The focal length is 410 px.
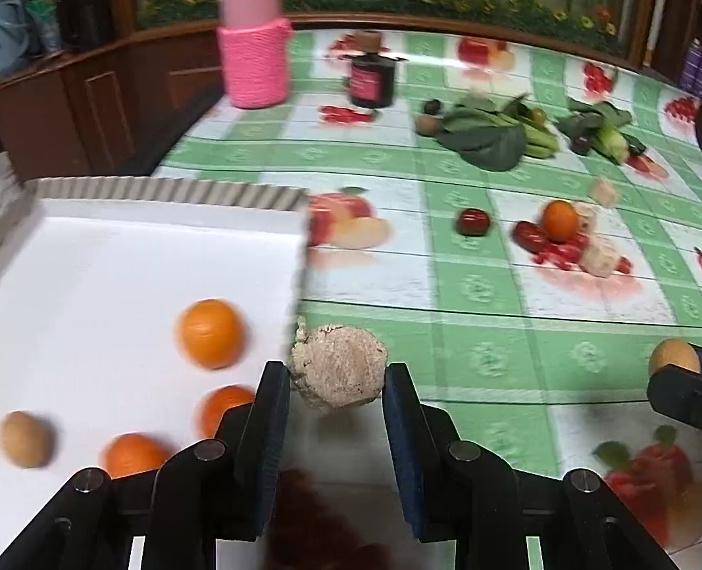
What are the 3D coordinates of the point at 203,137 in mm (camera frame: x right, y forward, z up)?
(-151, 380, 152)

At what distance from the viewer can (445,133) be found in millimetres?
383

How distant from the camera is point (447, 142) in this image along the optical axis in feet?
1.231

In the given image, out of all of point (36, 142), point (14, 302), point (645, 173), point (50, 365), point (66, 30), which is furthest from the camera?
point (36, 142)

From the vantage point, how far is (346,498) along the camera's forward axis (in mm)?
156

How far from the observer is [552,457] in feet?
0.549

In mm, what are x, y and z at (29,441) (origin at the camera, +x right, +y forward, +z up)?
(-143, 129, -71)

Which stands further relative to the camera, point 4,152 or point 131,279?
point 4,152

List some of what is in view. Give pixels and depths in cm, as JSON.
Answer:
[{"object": "rough beige chunk", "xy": [337, 367], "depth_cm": 11.7}, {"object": "white tray", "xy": [75, 258], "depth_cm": 23.2}]

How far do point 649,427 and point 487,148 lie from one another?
0.284 meters

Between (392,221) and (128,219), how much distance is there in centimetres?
19.3

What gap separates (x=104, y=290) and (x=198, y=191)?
89 millimetres

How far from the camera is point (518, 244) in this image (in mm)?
279

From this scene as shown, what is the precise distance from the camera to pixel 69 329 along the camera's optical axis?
0.640 feet

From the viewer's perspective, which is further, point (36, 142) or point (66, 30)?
point (36, 142)

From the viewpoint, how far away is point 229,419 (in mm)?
93

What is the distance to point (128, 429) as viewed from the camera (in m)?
0.163

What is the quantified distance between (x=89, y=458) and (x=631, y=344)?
0.314m
